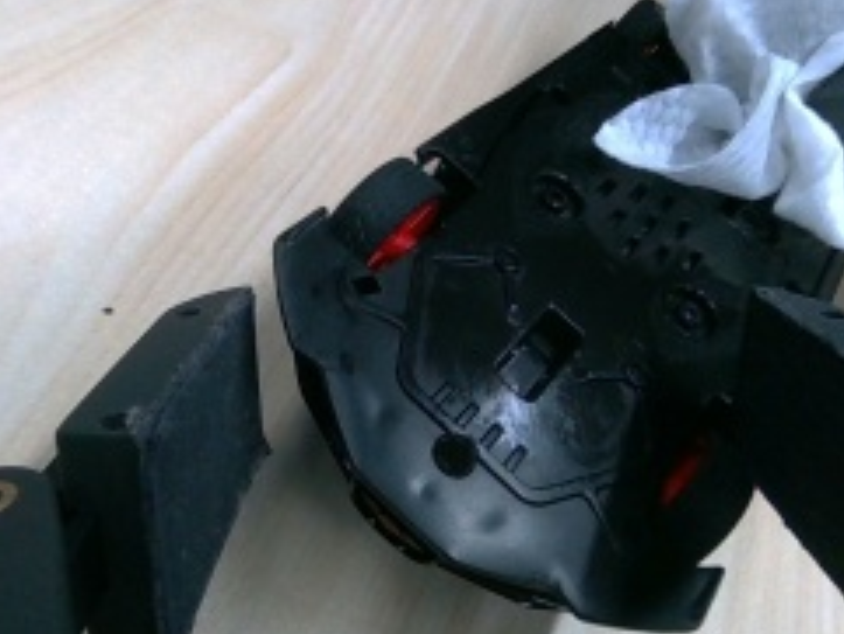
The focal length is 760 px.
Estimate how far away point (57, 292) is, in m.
0.120
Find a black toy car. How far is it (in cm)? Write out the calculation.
Pixel: (516, 288)
Edge pixels: (439, 137), (712, 548)
Apparent size = sqrt((712 - 439)**2 + (548 - 137)**2) = 493 px
Real size ~ 6.3 cm
Depth = focal length * real size / apparent size = 760 * 6.3 / 493 = 9.7 cm
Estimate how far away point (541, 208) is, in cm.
10.4
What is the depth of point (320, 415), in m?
0.086
